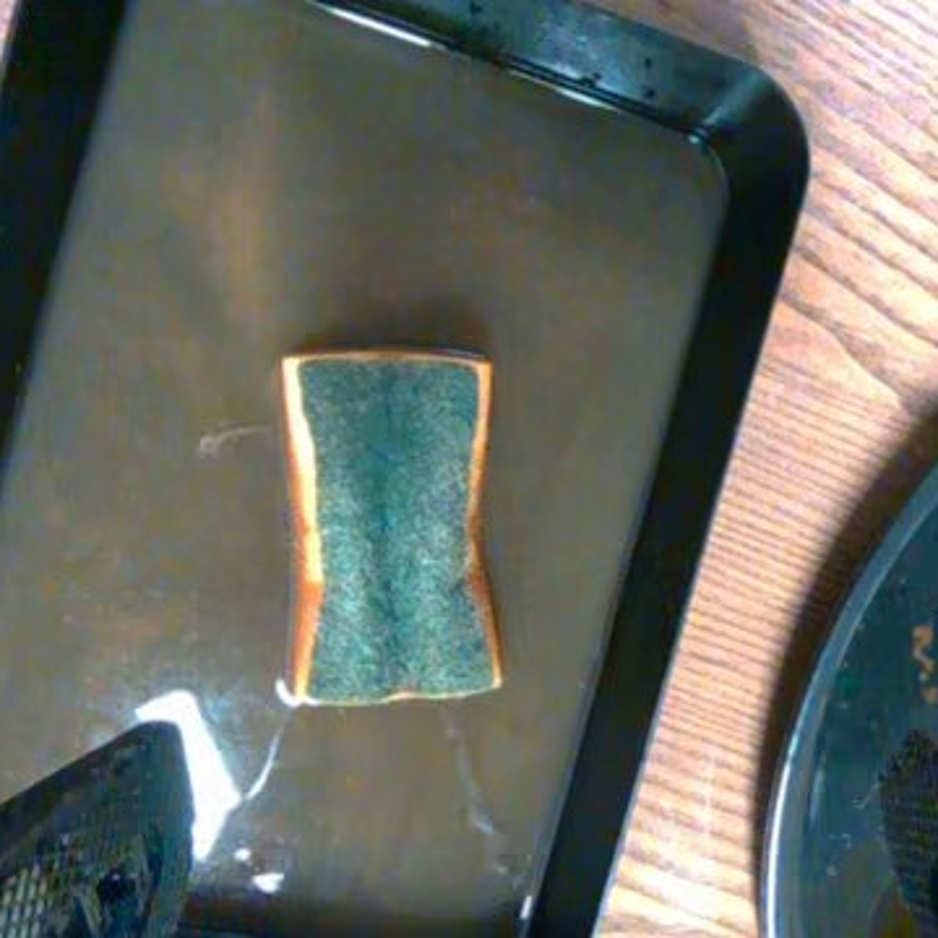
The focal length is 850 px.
(1) Please check if the sponge's width goes beyond 1 inch.
Solution: yes
(2) How far does the sponge extend at its longest? (Unit: inches)
Solution: approx. 3.7 inches
(3) What depth would a depth sensor at the camera report for the small black tray? (Unit: inches)
Solution: approx. 8.8 inches
